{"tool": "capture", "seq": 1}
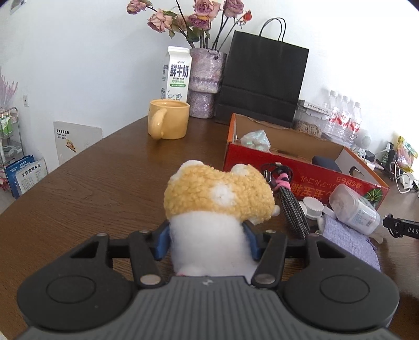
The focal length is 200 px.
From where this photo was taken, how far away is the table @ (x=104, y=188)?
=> 245 mm
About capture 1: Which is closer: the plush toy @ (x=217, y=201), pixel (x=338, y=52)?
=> the plush toy @ (x=217, y=201)
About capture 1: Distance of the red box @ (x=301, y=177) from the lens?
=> 269 mm
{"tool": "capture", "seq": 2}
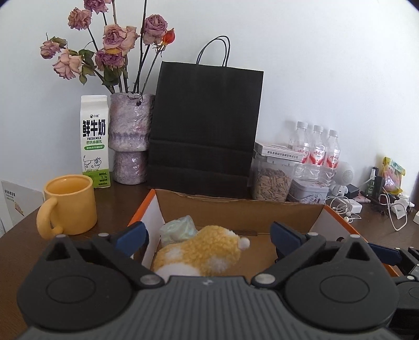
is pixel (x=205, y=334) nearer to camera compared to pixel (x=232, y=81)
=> yep
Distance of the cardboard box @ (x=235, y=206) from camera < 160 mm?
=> nope
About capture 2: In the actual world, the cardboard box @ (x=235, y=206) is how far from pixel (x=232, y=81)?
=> 287 mm
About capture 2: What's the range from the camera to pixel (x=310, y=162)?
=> 532 mm
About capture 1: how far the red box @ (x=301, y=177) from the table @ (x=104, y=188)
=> 284 mm
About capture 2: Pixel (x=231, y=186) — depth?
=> 482 mm
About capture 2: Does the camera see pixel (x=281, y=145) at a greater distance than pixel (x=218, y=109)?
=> yep
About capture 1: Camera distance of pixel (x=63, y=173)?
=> 252 mm
